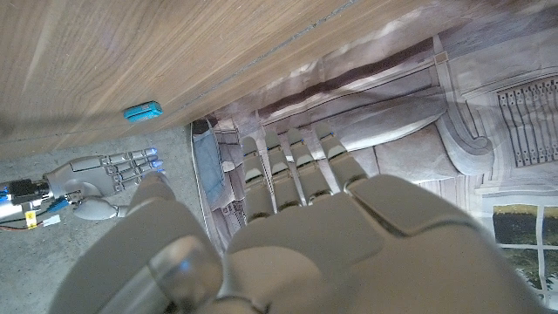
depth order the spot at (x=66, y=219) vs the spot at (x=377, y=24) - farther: the spot at (x=66, y=219)
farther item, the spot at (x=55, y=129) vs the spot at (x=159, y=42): the spot at (x=55, y=129)
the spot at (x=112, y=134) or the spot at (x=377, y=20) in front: the spot at (x=377, y=20)
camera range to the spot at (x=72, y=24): 20.4 cm
